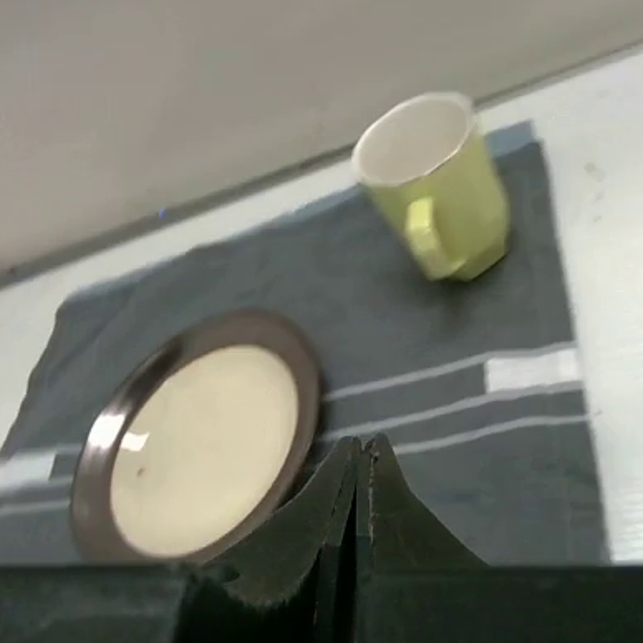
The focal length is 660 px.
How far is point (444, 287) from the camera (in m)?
0.469
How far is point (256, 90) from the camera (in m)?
0.625
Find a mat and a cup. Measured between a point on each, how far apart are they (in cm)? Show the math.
Mat: pixel (517, 446), depth ≈ 37.8 cm
Cup: pixel (435, 188), depth ≈ 39.0 cm
Difference across the image ≈ 15.9 cm
Depth difference = 39.0 - 37.8 = 1.2 cm
Straight-line distance = √(difference across the image² + depth difference²) = √(15.9² + 1.2²) = 15.9 cm
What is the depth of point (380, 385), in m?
0.448
